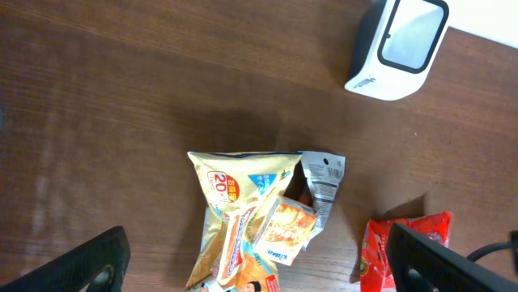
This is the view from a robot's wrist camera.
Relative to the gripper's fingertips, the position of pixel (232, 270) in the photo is lower.
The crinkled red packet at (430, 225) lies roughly 37.9 cm from the fingertips.
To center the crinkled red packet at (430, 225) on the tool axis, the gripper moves 24.5 cm right and 19.4 cm down.
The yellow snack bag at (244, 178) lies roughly 19.0 cm from the fingertips.
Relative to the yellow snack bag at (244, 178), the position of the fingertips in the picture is lower.
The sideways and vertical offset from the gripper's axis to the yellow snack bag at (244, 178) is 1.7 cm left and 8.4 cm down.
